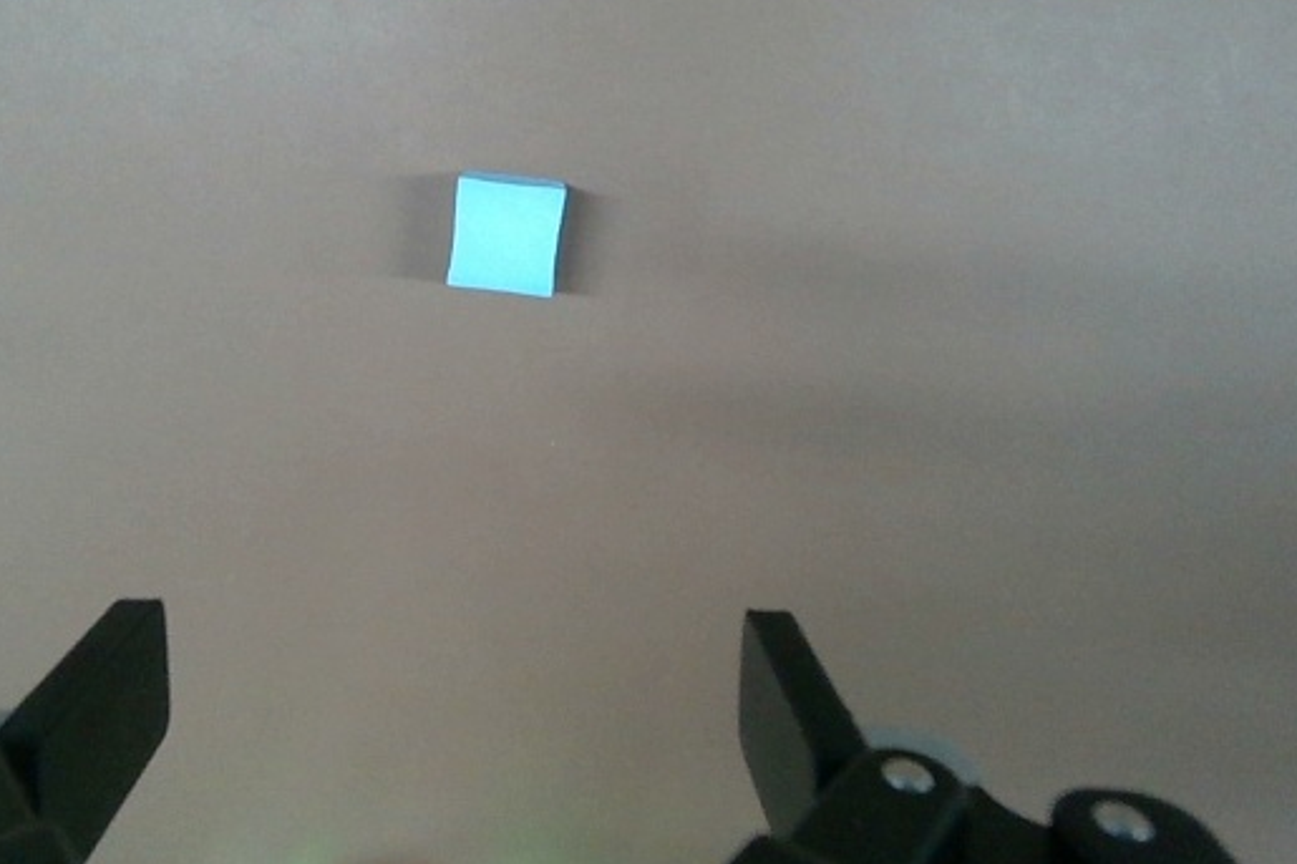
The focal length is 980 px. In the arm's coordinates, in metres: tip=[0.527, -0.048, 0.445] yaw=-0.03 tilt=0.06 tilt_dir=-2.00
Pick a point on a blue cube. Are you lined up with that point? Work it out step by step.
Blue cube: pixel (509, 233)
Where the gripper would land: (518, 289)
Offset right in the picture ≈ -0.003 m
Offset up in the picture ≈ 0.041 m
Picture right, in the arm's axes = (cos(yaw), sin(yaw)) = (cos(-0.03), sin(-0.03)) = (1.000, -0.030)
Picture up, in the arm's axes = (-sin(yaw), cos(yaw)) = (0.030, 1.000)
Move = offset right × picture right + offset up × picture up = -0.003 × (1.000, -0.030) + 0.041 × (0.030, 1.000) = (-0.002, 0.041) m
Target = tip + move = (0.527, -0.048) + (-0.002, 0.041) = (0.525, -0.007) m
Length of the move = √((-0.002)² + 0.041²) = 0.041 m
Lined up (within 0.02 m)? 0.041 ≥ 0.02, so no
